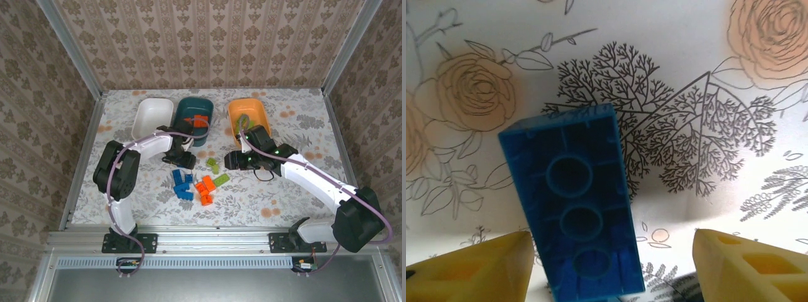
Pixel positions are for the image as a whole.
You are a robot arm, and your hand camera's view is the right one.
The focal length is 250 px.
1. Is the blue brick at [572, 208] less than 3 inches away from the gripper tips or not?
Yes.
